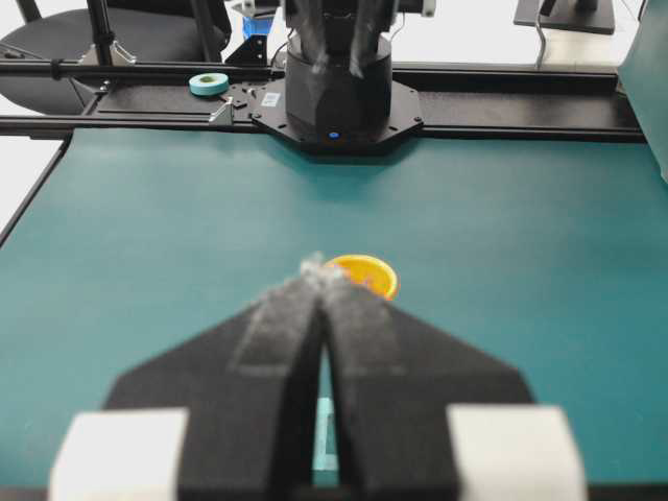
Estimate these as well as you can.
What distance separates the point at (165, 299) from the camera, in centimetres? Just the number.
44.1
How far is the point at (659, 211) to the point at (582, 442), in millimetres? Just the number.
274
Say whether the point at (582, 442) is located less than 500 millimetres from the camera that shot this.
yes
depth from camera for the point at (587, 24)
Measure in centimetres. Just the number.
90.8
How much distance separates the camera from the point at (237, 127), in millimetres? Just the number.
638
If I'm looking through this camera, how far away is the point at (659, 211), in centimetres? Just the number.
54.9
